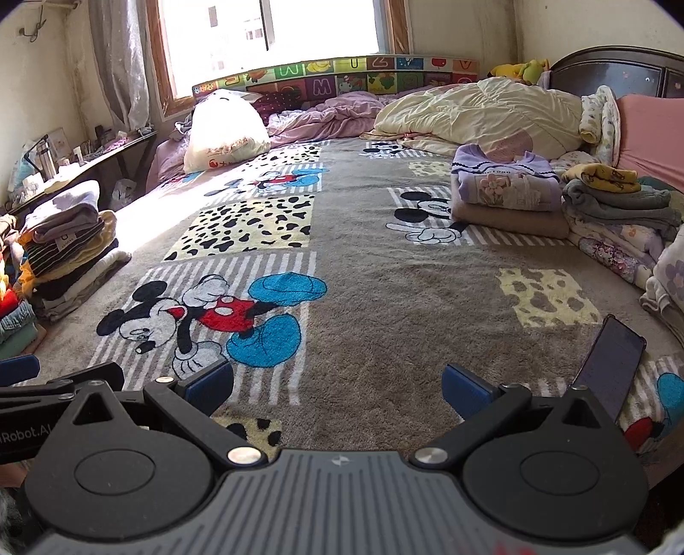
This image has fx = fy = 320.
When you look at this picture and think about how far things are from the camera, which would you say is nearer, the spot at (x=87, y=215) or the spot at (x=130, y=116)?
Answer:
Of the spot at (x=87, y=215) and the spot at (x=130, y=116), the shallower in depth is the spot at (x=87, y=215).
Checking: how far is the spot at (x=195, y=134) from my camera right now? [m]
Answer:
In camera coordinates, the spot at (x=195, y=134) has a depth of 1.200 m.
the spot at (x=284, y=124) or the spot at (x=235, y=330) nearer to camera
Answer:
Checking the spot at (x=284, y=124) against the spot at (x=235, y=330), the one with less depth is the spot at (x=235, y=330).
